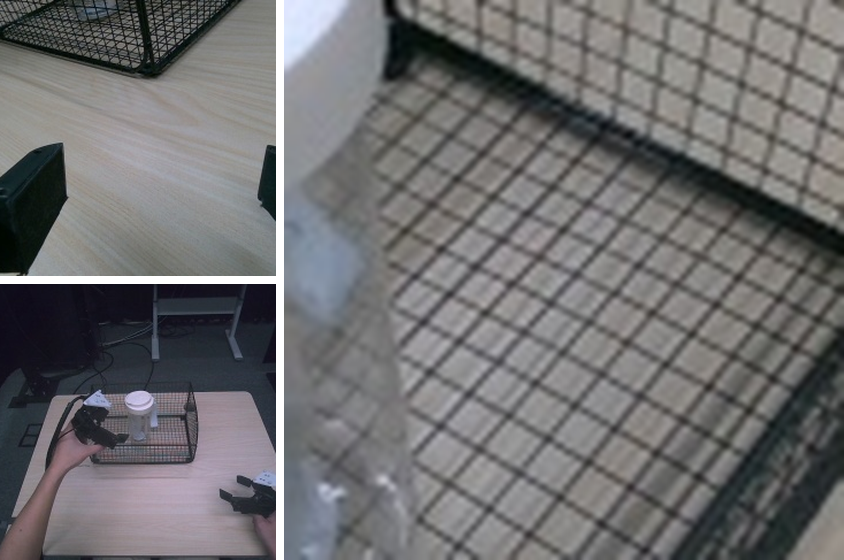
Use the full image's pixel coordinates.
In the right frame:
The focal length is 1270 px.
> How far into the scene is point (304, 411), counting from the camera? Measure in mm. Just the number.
219
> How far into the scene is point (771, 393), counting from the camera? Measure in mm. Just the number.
352
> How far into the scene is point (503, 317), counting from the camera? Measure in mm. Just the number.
367
